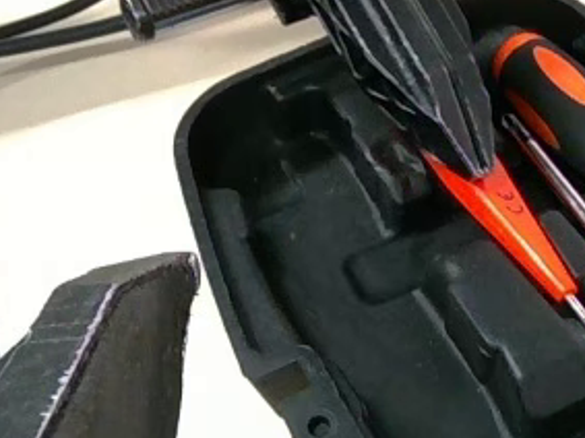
The spot at pixel x=232, y=15 sits 0.324 m from the camera.
From the lens, the slim orange tester screwdriver at pixel x=528, y=232 is about 0.207 m away.
The spot at pixel x=112, y=168 appears at a camera distance of 0.281 m.
In the real scene, the spot at pixel x=557, y=317 and the slim orange tester screwdriver at pixel x=528, y=232 are separated by 0.026 m, point to point.
